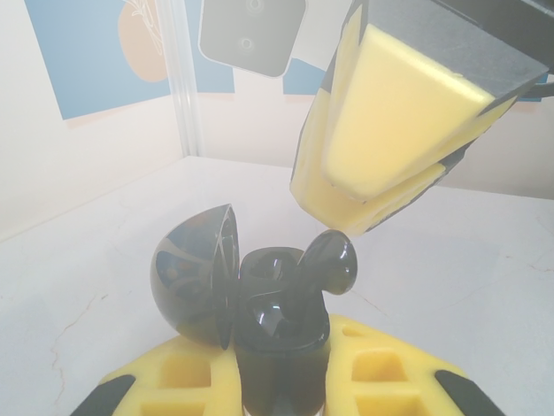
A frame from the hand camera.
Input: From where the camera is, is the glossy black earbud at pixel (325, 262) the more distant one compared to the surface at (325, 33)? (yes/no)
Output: no
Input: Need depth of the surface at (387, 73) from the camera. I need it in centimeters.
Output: 8.1 centimetres
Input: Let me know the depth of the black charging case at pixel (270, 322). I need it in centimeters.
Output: 7.5 centimetres
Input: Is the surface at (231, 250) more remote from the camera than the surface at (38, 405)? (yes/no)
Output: no
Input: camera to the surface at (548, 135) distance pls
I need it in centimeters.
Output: 51.3 centimetres
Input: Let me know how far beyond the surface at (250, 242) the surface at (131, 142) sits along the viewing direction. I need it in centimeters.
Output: 23.8 centimetres
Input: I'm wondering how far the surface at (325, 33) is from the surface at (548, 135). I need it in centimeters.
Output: 52.9 centimetres
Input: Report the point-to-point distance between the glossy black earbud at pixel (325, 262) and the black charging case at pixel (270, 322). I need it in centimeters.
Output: 1.8 centimetres
